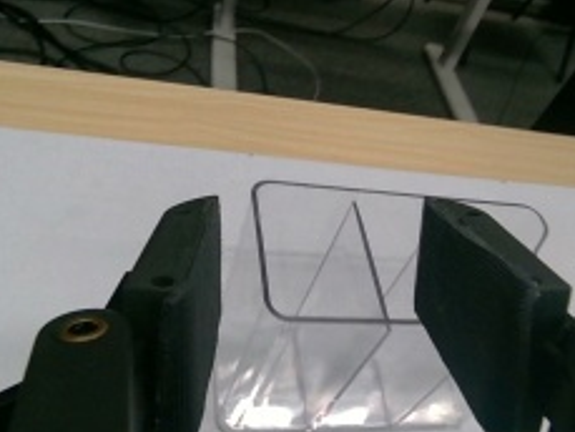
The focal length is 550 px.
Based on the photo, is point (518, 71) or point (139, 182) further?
point (518, 71)

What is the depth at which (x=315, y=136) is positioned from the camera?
0.431m

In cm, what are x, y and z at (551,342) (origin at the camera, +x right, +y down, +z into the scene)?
(3.8, 1.8, 7.7)

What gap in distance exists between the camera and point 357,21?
1.950 metres

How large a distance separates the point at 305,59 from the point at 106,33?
587 mm

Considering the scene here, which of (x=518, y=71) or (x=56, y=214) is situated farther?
(x=518, y=71)

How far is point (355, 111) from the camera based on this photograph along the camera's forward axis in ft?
1.535

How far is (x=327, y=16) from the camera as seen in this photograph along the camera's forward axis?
6.304ft

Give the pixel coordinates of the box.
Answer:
(342, 312)

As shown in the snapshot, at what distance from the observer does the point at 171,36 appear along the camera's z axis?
5.293ft

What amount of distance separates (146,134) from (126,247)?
118mm

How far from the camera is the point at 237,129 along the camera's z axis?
0.413m

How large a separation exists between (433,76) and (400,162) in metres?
1.505

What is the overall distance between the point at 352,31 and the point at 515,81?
1.979ft

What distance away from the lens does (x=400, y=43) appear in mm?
1924

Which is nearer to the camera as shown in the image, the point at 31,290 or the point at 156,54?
the point at 31,290

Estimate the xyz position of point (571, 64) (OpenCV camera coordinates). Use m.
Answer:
(1.093, -0.585, 2.117)

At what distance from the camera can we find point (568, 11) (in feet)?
7.499
